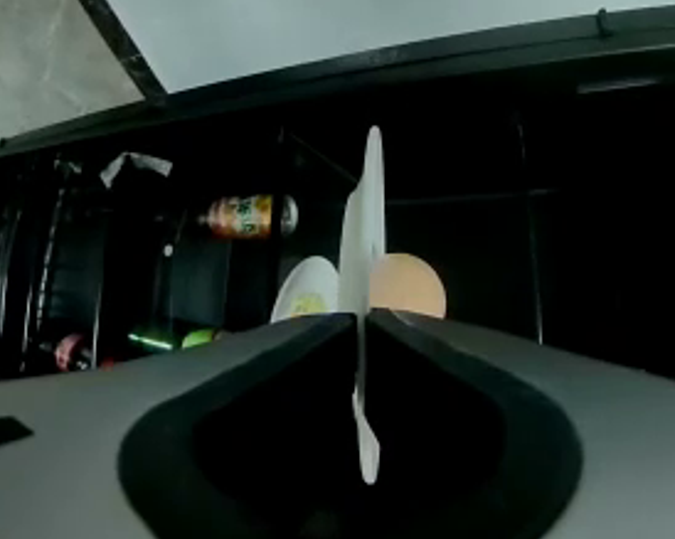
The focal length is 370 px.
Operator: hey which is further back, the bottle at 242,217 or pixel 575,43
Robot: The bottle at 242,217.
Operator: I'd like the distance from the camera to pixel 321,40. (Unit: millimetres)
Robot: 621 millimetres.
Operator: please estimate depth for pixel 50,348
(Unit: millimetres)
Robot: 491 millimetres.
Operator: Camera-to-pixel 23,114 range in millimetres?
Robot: 601 millimetres.
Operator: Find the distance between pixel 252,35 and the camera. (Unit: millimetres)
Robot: 640 millimetres.
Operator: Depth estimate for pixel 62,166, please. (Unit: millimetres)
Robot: 496 millimetres.
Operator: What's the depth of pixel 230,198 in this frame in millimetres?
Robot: 518 millimetres.
